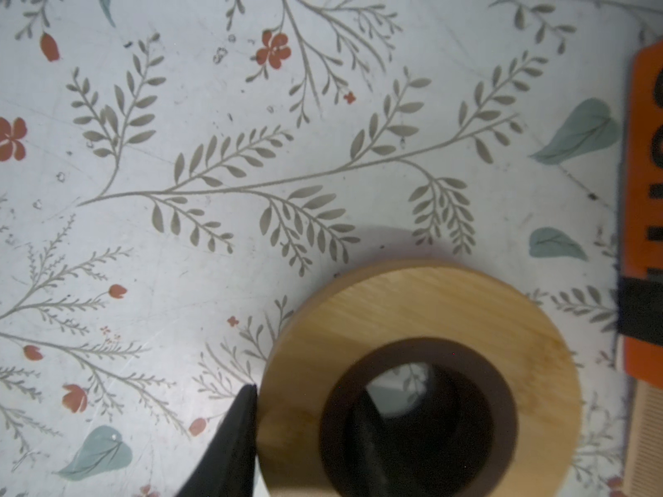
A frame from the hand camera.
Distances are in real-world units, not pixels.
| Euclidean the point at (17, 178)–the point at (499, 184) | 18.7 centimetres |
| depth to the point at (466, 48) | 10.6 centimetres |
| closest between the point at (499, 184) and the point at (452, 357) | the point at (452, 357) |
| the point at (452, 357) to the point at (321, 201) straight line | 6.4 centimetres |
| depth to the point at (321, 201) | 10.7 centimetres |
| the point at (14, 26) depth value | 9.2 centimetres |
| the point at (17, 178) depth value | 9.7 centimetres |
